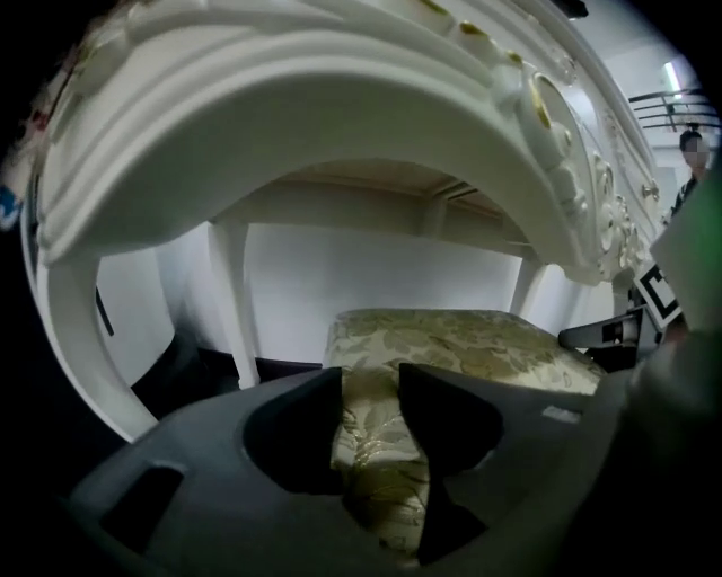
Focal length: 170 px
depth from camera for the surface at (x=411, y=262)
Tell me briefly.
47.8 centimeters from the camera.
depth from camera for the surface at (x=220, y=224)
Tell me briefly.
28.7 centimeters from the camera.
depth from camera for the surface at (x=476, y=256)
Tell me briefly.
49.3 centimeters from the camera.
depth from camera for the surface at (x=379, y=259)
Tell me briefly.
46.6 centimeters from the camera.
depth from camera for the surface at (x=220, y=289)
Tell me briefly.
34.3 centimeters from the camera.
